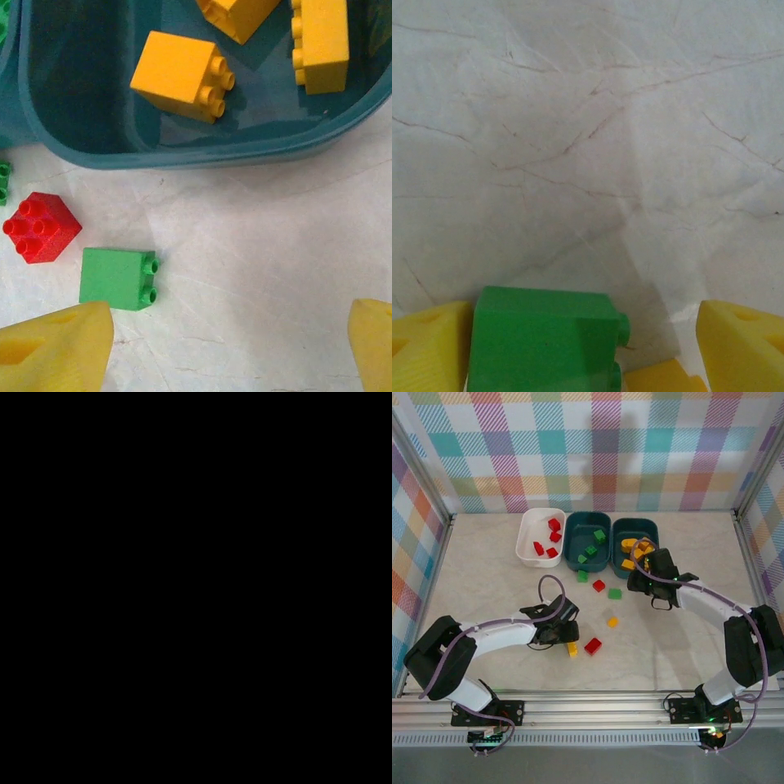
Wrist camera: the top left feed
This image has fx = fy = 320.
Operator: From the red brick seen at (41, 226), how far is the green brick seen at (118, 278)?
(a) 2.8 cm (b) 12.4 cm (c) 5.9 cm
Robot: (c)
Operator: Does a 5.4 cm opening suffice to grasp the green brick seen at (118, 278) across its width?
(a) No (b) Yes
Robot: (b)
